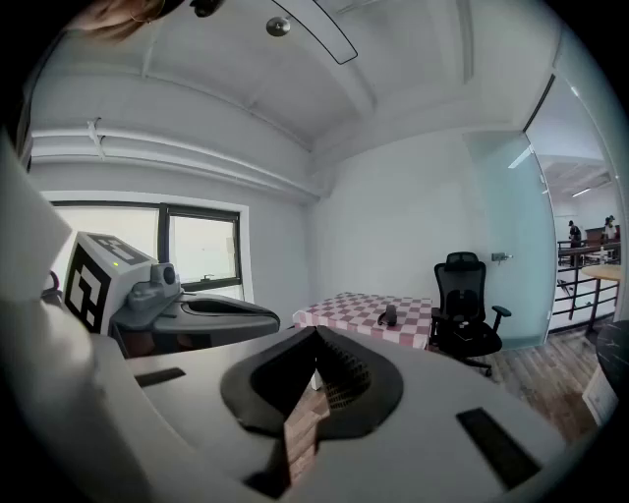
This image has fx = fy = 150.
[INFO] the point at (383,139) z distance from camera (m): 1.62
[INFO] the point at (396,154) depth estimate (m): 1.52
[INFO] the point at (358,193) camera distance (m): 1.86
